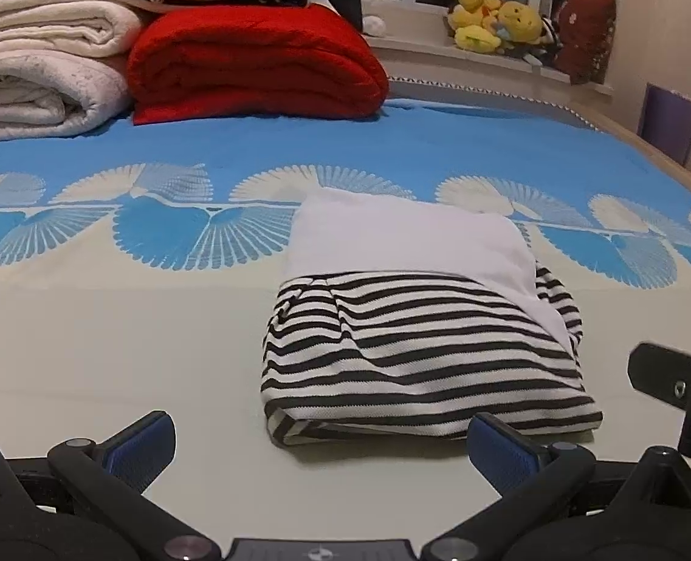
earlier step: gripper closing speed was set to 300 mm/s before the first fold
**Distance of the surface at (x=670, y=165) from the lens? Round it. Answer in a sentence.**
From the viewpoint of this photo, the surface at (x=670, y=165) is 102 cm away.

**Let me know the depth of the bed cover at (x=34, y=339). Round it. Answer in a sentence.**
The range from the camera to the bed cover at (x=34, y=339) is 38 cm.

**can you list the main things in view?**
there's a folded black and white striped garment, a blue and cream sheet with a shell-like pattern, folded red and white bedding, some plush toys and a black gripper.

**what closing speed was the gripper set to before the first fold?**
it was set to 300 mm/s.

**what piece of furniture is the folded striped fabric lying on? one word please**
bed

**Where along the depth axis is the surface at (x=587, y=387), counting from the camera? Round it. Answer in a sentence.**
The distance from the camera to the surface at (x=587, y=387) is 39 cm.

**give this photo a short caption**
gripper facing folded striped clothing

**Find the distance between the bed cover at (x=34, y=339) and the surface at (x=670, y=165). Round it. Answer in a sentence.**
From the bed cover at (x=34, y=339) to the surface at (x=670, y=165) it is 144 cm.

